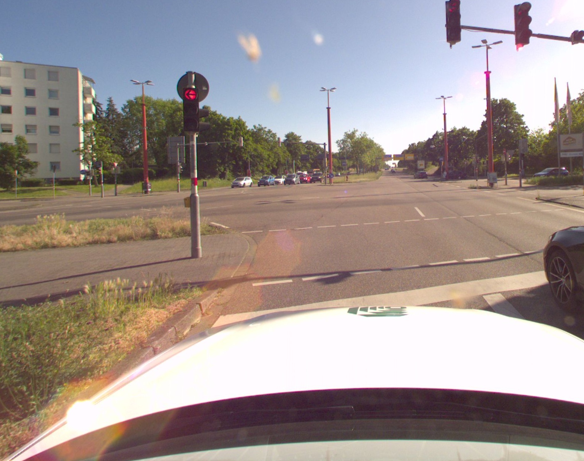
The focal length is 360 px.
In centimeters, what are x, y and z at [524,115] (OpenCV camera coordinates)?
(4218, -1998, 5631)

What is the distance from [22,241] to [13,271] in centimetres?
303

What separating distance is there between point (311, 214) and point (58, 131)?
63.2 meters

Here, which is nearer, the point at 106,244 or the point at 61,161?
the point at 106,244

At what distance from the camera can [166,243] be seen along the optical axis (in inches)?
375

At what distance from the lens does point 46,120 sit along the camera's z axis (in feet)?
206

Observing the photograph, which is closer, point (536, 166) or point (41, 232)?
point (41, 232)

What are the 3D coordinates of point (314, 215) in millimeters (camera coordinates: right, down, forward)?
(913, -550, 13389)

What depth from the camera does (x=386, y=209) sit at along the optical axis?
1421cm

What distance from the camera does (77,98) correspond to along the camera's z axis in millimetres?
63531

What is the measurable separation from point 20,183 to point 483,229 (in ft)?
231

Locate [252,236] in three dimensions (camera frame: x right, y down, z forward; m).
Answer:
(-0.88, 0.11, 9.67)

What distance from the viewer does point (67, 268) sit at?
7.63m

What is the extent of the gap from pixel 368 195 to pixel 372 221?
11560 mm

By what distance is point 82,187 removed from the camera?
57320 mm

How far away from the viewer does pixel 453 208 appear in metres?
13.6

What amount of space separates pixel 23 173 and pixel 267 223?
5225cm

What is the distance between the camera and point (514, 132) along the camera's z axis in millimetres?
53429

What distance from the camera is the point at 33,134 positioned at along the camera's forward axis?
2469 inches

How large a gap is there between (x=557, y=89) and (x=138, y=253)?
120 feet

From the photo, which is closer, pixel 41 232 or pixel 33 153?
pixel 41 232

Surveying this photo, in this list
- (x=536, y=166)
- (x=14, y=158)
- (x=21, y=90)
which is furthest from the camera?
(x=21, y=90)

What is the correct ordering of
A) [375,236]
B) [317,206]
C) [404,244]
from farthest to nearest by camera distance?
[317,206] → [375,236] → [404,244]
